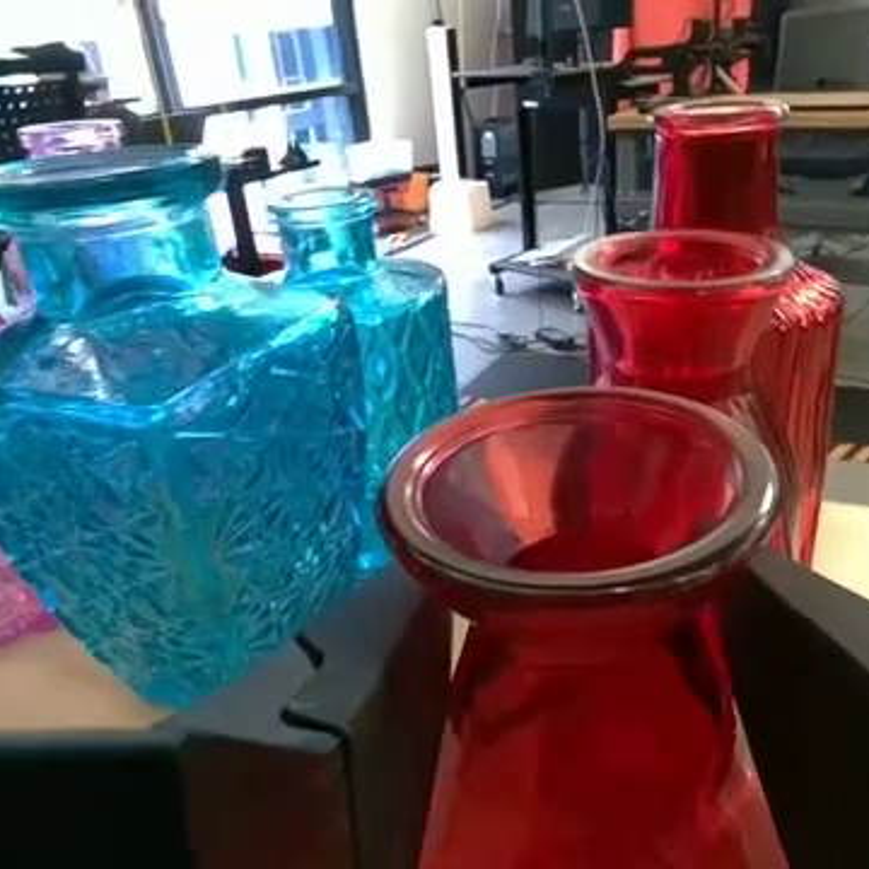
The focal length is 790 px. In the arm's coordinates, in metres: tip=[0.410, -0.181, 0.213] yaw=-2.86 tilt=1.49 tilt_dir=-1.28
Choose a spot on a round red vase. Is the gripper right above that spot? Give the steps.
Round red vase: pixel (587, 505)
Going straight down, the gripper lands at: (592, 568)
Gap right in the image ≈ -0.001 m
Gap up in the image ≈ -0.002 m
Image right, in the arm's axes = (cos(yaw), sin(yaw)) = (cos(-2.86), sin(-2.86)) = (-0.961, -0.278)
Image up, in the arm's axes = (-sin(yaw), cos(yaw)) = (0.278, -0.961)
Move = gap right × image right + gap up × image up = -0.001 × (-0.961, -0.278) + (-0.002) × (0.278, -0.961) = (0.000, 0.002) m
Goal = tip + move = (0.410, -0.181) + (0.000, 0.002) = (0.410, -0.179) m
Length of the move = √(0.000² + 0.002²) = 0.002 m
Lined up (within 0.02 m)? 0.002 < 0.02, so yes
